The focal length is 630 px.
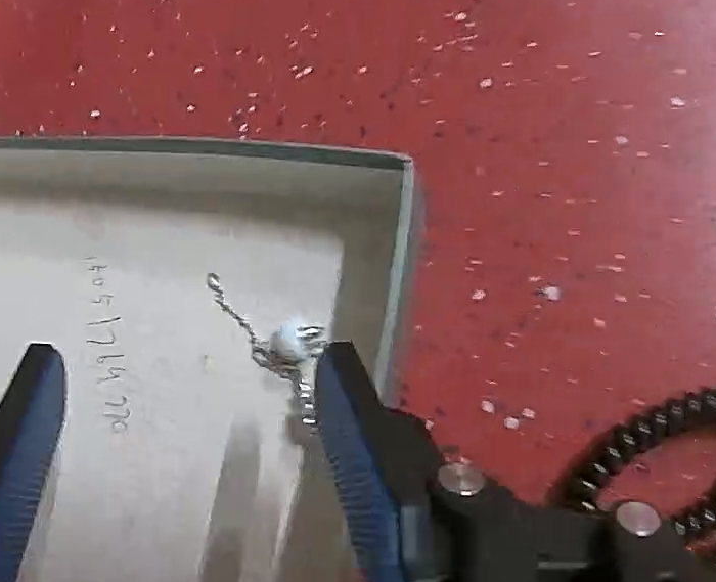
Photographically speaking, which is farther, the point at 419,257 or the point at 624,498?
the point at 419,257

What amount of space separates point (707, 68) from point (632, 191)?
2.07 inches

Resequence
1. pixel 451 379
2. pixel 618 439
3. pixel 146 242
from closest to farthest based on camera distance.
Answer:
pixel 618 439, pixel 451 379, pixel 146 242

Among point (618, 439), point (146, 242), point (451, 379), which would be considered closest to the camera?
point (618, 439)

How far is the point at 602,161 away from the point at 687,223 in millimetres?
33

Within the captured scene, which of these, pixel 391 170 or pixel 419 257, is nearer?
pixel 391 170

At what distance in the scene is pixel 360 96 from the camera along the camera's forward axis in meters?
0.20

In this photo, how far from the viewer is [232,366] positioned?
0.614 ft

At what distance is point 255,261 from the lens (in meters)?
0.19

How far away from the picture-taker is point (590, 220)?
176 millimetres

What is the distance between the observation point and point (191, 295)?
19.5 centimetres

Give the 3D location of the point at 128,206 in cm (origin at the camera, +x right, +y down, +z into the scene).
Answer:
(-7.9, -2.9, 20.4)

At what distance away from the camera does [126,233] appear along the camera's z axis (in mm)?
205

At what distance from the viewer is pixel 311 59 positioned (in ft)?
0.68

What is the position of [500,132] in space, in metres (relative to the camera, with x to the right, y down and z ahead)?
(0.046, -0.047, 0.188)

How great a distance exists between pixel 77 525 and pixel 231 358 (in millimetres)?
80

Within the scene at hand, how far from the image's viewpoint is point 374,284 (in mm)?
182

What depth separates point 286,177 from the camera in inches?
6.85

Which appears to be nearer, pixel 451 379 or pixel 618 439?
pixel 618 439

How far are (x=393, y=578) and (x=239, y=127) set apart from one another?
169mm

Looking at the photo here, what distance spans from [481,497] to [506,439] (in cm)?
8.8

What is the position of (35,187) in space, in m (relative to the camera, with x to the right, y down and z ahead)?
(-0.121, -0.038, 0.212)

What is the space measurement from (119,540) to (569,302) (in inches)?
6.08
